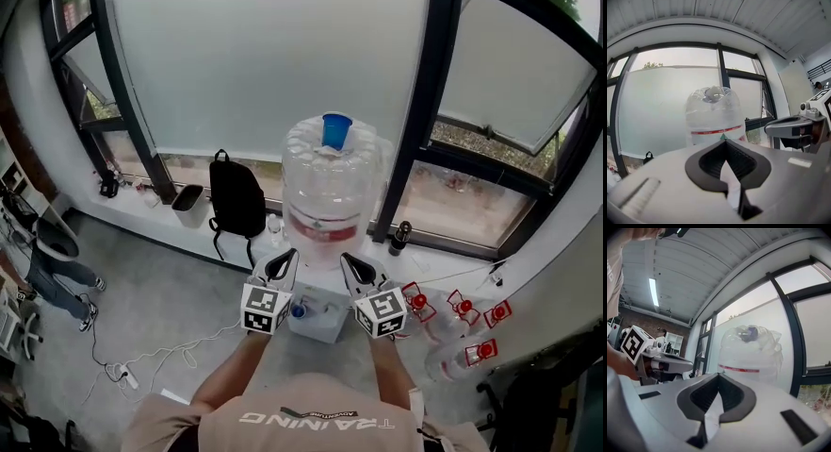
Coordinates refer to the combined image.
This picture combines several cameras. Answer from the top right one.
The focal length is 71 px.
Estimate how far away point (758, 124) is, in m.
0.999
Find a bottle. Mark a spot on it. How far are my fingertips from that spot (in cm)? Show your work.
Where the fingertips would meet: pixel (731, 138), depth ~ 11.0 cm
Bottle: pixel (713, 117), depth ~ 21.4 cm
Ahead = object depth - fingertip depth = 21.4 - 11.0 = 10.4 cm
Right of the fingertips ~ -4.9 cm
Down from the fingertips ~ -1.6 cm
Straight-line distance = sqrt(ahead**2 + right**2 + down**2) = sqrt(10.4**2 + (-4.9)**2 + (-1.6)**2) = 11.6 cm
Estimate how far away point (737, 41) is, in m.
1.127
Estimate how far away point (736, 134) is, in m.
0.225
